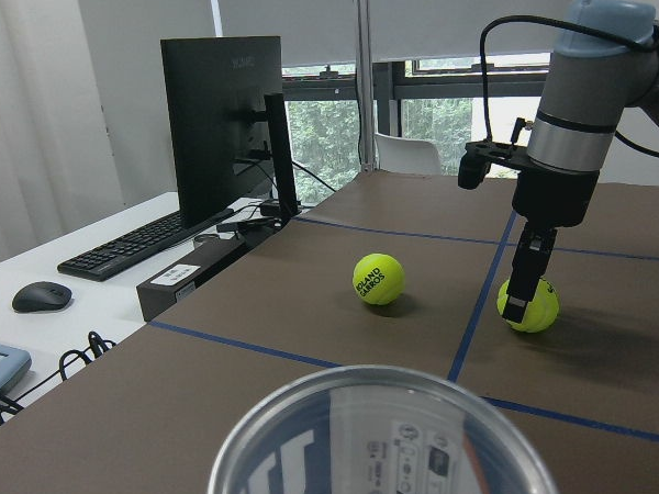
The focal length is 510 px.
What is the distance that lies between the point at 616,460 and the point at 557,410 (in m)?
0.068

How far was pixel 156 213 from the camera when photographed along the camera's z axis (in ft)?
4.760

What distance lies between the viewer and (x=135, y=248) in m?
1.161

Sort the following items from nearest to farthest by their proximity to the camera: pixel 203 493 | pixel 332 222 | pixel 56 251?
pixel 203 493
pixel 332 222
pixel 56 251

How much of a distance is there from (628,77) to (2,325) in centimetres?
100.3

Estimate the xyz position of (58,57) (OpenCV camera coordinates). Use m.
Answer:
(-1.089, -0.763, 2.058)

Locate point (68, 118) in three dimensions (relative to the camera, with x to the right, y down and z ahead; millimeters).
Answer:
(-1099, -544, 2158)

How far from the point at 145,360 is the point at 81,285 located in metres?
0.522

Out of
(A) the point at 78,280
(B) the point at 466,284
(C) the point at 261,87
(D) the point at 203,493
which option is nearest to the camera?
(D) the point at 203,493

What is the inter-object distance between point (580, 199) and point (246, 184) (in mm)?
755

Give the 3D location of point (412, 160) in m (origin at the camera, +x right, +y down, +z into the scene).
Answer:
(0.334, -0.348, 2.052)

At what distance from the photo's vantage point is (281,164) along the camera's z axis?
43.73 inches

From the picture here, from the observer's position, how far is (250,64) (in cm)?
107.8

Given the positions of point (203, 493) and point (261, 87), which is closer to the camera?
point (203, 493)

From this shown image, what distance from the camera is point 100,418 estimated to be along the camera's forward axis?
1.675ft

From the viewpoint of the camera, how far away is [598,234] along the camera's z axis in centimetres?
85.0

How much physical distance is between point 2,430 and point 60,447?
7.6 centimetres

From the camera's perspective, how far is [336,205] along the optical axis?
3.535ft

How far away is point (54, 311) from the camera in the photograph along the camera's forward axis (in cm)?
94.3

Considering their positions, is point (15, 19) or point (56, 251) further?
point (15, 19)

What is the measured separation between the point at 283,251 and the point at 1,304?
1.875 feet

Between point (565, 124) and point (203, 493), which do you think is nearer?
point (203, 493)

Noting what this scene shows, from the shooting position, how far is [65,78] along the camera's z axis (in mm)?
2084
